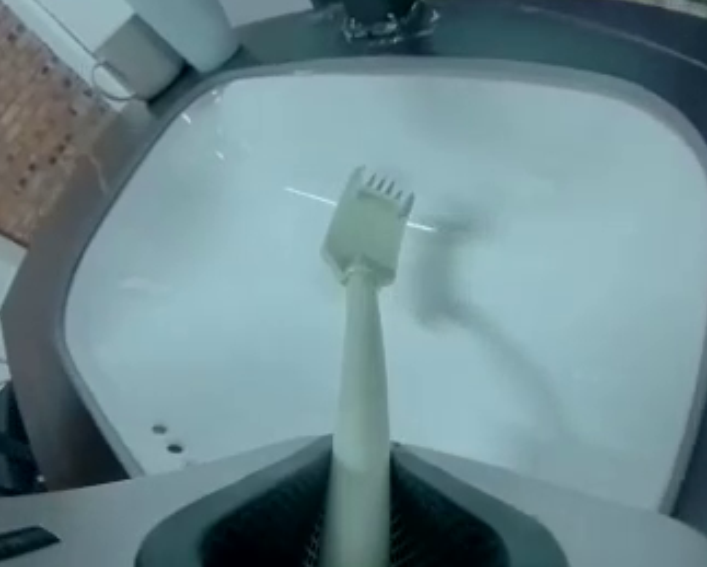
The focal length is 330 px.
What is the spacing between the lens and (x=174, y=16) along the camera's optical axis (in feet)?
0.833

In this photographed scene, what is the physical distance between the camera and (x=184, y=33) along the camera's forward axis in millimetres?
273

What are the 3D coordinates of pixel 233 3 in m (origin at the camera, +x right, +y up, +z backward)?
(-0.300, 0.691, -0.645)

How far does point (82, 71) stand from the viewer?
4.600 feet

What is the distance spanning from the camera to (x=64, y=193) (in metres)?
0.390

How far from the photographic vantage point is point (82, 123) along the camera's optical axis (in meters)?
1.620

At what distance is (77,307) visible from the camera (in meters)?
0.294

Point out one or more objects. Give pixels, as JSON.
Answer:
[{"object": "white sink", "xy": [585, 281]}, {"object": "cleaning brush", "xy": [360, 364]}]

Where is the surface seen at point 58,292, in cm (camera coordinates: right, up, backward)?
(-35.6, -1.2, -32.3)

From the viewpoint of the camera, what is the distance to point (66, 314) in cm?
29.3

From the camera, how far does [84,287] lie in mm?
301
